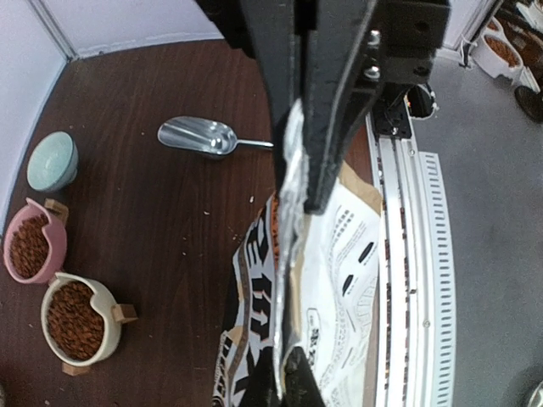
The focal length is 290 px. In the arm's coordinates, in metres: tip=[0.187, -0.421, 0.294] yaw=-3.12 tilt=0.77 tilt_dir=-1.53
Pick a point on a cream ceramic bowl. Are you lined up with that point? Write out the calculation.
Cream ceramic bowl: pixel (103, 301)
Where the gripper would land, going straight down: (285, 324)
Offset right in the image ≈ -0.236 m
Offset up in the image ≈ 0.013 m
Image right, in the arm's axes = (cos(yaw), sin(yaw)) = (cos(-3.12), sin(-3.12)) = (-1.000, -0.022)
Image up, in the arm's axes = (-sin(yaw), cos(yaw)) = (0.022, -1.000)
Move = offset right × image right + offset up × image up = -0.236 × (-1.000, -0.022) + 0.013 × (0.022, -1.000) = (0.236, -0.008) m
Goal = tip + move = (0.187, -0.421) + (0.236, -0.008) = (0.423, -0.429) m
Length of the move = √(0.236² + (-0.008)²) = 0.236 m
Lined up (within 0.02 m)? 0.236 ≥ 0.02, so no
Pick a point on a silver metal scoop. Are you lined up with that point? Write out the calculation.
Silver metal scoop: pixel (209, 137)
Where the gripper would land, going straight down: (285, 324)
Offset right in the image ≈ -0.108 m
Offset up in the image ≈ 0.251 m
Image right, in the arm's axes = (cos(yaw), sin(yaw)) = (cos(-3.12), sin(-3.12)) = (-1.000, -0.022)
Image up, in the arm's axes = (-sin(yaw), cos(yaw)) = (0.022, -1.000)
Move = offset right × image right + offset up × image up = -0.108 × (-1.000, -0.022) + 0.251 × (0.022, -1.000) = (0.114, -0.249) m
Goal = tip + move = (0.187, -0.421) + (0.114, -0.249) = (0.301, -0.670) m
Length of the move = √(0.114² + (-0.249)²) = 0.274 m
Lined up (within 0.02 m)? 0.274 ≥ 0.02, so no
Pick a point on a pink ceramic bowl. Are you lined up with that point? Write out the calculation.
Pink ceramic bowl: pixel (53, 231)
Where the gripper would land, going straight down: (285, 324)
Offset right in the image ≈ -0.347 m
Offset up in the image ≈ 0.105 m
Image right, in the arm's axes = (cos(yaw), sin(yaw)) = (cos(-3.12), sin(-3.12)) = (-1.000, -0.022)
Image up, in the arm's axes = (-sin(yaw), cos(yaw)) = (0.022, -1.000)
Move = offset right × image right + offset up × image up = -0.347 × (-1.000, -0.022) + 0.105 × (0.022, -1.000) = (0.349, -0.097) m
Goal = tip + move = (0.187, -0.421) + (0.349, -0.097) = (0.536, -0.518) m
Length of the move = √(0.349² + (-0.097)²) = 0.362 m
Lined up (within 0.02 m)? 0.362 ≥ 0.02, so no
